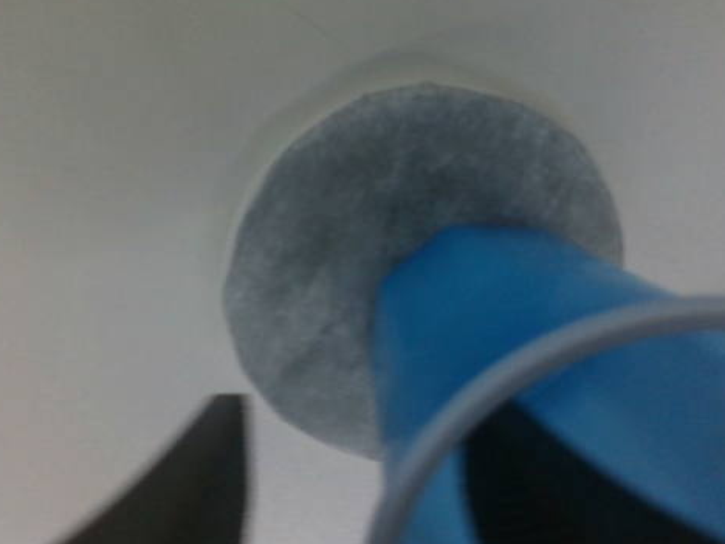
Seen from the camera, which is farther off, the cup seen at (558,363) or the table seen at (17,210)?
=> the cup
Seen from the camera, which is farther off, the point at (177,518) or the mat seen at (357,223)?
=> the mat seen at (357,223)
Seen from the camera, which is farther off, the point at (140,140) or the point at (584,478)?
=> the point at (140,140)
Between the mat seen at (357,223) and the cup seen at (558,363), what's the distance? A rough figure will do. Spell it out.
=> six centimetres
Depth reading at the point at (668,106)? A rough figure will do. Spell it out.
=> fourteen centimetres
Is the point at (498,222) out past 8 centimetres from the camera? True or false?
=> true
